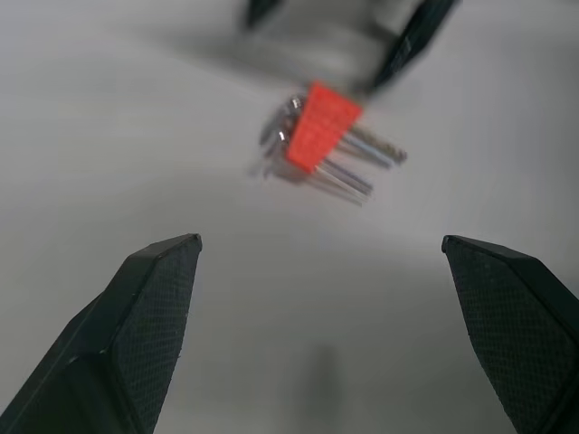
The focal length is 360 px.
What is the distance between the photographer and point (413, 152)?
18.1 centimetres

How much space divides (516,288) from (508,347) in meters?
0.013

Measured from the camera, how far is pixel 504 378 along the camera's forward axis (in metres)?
0.074

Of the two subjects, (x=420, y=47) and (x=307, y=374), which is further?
(x=420, y=47)

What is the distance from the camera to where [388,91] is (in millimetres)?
194

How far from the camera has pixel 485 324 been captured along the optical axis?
0.266 ft

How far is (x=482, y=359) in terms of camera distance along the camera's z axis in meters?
0.082

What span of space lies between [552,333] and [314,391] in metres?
0.086

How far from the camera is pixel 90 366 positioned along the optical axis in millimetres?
55

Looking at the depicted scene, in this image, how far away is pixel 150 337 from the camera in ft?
0.222

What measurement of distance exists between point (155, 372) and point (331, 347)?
8.0cm

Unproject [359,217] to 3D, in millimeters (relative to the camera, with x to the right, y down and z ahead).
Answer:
(32, -1, 164)

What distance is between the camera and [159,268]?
7.3cm

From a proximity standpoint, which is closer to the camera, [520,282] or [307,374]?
[520,282]

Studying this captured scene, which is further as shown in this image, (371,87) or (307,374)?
(371,87)

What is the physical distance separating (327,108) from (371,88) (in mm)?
37

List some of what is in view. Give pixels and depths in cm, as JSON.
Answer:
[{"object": "holder", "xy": [318, 131], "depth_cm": 16.9}]

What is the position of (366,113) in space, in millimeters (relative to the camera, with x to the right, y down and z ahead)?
(40, -56, 188)
